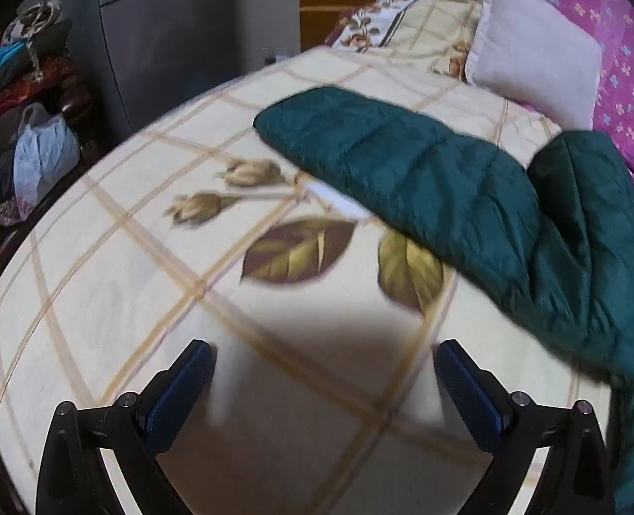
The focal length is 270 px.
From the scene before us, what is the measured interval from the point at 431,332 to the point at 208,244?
0.365ft

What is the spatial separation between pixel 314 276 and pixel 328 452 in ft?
0.241

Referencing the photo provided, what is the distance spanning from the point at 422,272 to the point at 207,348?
98 millimetres

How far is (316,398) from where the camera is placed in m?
0.090

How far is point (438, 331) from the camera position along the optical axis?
101 millimetres

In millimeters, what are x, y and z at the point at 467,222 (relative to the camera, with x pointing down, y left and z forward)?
(-17, -69, 110)

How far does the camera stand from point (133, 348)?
3.87 inches

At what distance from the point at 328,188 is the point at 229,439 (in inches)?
5.08

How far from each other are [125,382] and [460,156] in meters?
0.203

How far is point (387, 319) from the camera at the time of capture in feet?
0.345

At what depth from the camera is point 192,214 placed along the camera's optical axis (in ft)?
0.447

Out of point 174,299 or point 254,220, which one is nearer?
point 174,299

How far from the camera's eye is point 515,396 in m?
0.059

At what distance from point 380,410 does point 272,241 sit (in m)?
0.088

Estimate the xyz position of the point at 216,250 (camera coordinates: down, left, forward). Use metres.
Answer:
(-0.004, 0.049, 0.124)

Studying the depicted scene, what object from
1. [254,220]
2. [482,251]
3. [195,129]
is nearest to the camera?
[482,251]

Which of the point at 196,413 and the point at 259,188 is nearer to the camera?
the point at 196,413

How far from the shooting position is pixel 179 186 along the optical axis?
14.9 centimetres

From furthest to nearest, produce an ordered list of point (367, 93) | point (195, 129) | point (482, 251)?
point (367, 93), point (195, 129), point (482, 251)

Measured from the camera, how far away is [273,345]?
0.332 feet

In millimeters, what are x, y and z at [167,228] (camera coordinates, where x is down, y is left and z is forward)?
(-17, 83, 132)

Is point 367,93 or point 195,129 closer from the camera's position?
point 195,129

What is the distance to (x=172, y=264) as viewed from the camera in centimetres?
12.1
